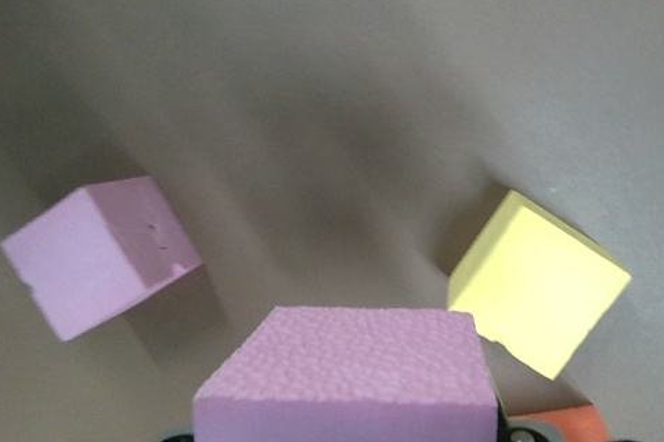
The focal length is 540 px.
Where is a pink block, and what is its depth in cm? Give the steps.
Position in the image: (111, 245)
Edge pixels: (67, 197), (133, 304)
Size in the image = sqrt((133 - 67)^2 + (304 - 197)^2) = 126 px
Real size ≈ 6.3 cm
Distance = focal length * real size / size in the image = 540 * 6.3 / 126 = 27.0 cm
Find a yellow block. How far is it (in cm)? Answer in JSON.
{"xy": [534, 282], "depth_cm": 24.3}
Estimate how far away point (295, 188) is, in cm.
31.1
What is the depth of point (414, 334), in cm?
14.2
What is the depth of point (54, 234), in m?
0.268
